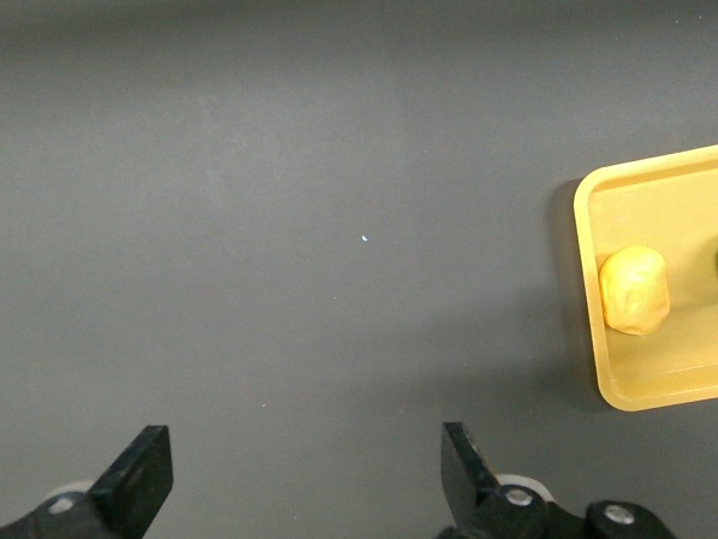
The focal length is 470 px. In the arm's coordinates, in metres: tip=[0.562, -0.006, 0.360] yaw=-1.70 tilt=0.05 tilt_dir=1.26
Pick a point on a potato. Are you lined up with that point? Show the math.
Potato: at (634, 290)
Where the gripper would land: (343, 308)
Offset right in the image ≈ 0.292 m
Offset up in the image ≈ 0.022 m
Image right, in the arm's axes = (cos(yaw), sin(yaw)) = (cos(-1.70), sin(-1.70)) = (-0.129, -0.992)
Image up, in the arm's axes = (-sin(yaw), cos(yaw)) = (0.992, -0.129)
Move = offset right × image right + offset up × image up = 0.292 × (-0.129, -0.992) + 0.022 × (0.992, -0.129) = (-0.016, -0.293) m
Goal = tip + move = (0.562, -0.006) + (-0.016, -0.293) = (0.546, -0.299) m
Length of the move = √((-0.016)² + (-0.293)²) = 0.293 m
Lined up (within 0.02 m)? 0.293 ≥ 0.02, so no
